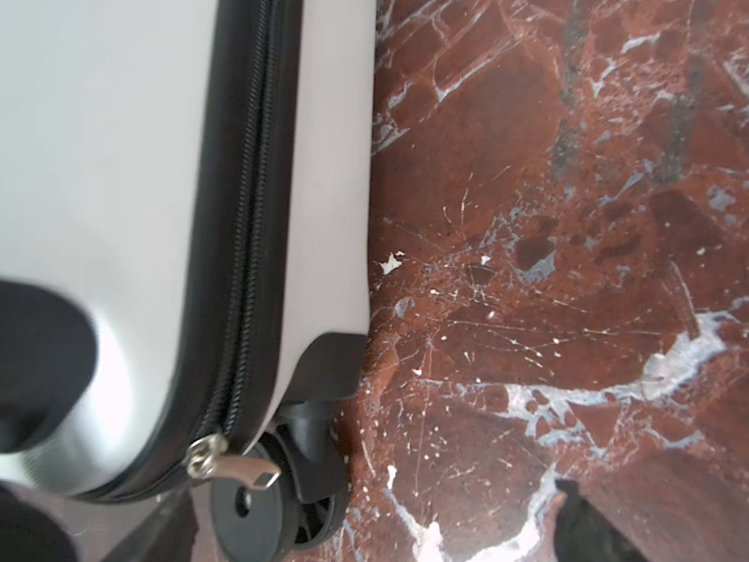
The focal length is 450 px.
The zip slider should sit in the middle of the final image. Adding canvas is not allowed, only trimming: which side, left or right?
right
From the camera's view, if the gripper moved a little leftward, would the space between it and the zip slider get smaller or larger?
smaller
